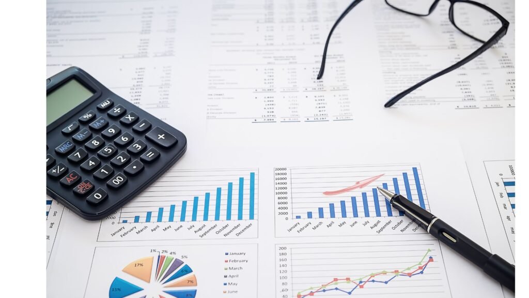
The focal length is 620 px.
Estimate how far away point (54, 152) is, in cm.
44.3
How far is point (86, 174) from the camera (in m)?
0.435
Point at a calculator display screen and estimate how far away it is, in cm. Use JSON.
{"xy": [65, 100], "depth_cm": 47.3}
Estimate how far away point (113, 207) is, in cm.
42.6
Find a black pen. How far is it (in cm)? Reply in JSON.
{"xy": [454, 240], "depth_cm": 40.6}
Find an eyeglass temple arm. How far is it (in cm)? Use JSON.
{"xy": [453, 66], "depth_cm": 48.4}
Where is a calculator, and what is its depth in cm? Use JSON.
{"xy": [102, 145], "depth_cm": 44.8}
